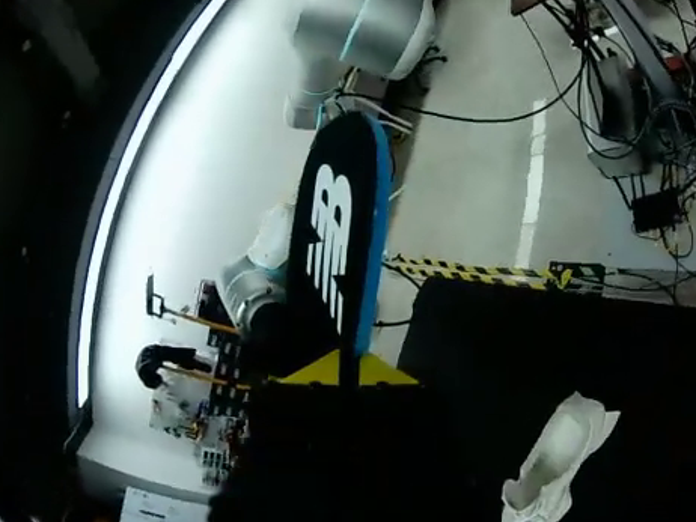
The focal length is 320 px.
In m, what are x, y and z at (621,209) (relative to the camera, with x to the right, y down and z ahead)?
(1.035, -0.167, 0.857)

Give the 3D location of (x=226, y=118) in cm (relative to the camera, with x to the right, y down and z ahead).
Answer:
(-124.7, -143.7, 282.7)

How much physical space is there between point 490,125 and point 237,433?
3.576 m

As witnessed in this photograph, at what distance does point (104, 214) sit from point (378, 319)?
259.4 cm

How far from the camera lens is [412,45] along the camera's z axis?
0.309 metres

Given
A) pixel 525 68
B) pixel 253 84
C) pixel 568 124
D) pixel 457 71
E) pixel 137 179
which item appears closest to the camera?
pixel 568 124

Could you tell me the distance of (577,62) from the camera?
1.186 m

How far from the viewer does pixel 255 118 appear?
9.589 ft

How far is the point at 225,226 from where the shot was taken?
293.2 centimetres

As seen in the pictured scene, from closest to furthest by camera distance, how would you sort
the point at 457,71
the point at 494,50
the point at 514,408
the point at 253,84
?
the point at 514,408
the point at 494,50
the point at 457,71
the point at 253,84

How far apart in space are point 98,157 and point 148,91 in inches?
30.87

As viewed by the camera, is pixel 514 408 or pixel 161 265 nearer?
pixel 514 408

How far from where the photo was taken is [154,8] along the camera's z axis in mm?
2052

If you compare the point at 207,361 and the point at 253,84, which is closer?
the point at 207,361

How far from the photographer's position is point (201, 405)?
2.978 meters

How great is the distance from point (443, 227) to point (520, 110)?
3.152 feet

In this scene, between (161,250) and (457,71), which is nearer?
(457,71)

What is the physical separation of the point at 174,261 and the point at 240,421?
1.746 m

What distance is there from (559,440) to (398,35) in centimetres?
56.6

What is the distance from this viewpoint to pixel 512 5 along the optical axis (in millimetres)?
718

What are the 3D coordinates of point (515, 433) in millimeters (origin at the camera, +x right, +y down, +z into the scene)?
(295, 317, 447)

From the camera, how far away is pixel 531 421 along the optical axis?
430 millimetres

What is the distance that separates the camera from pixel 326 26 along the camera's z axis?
0.295 metres
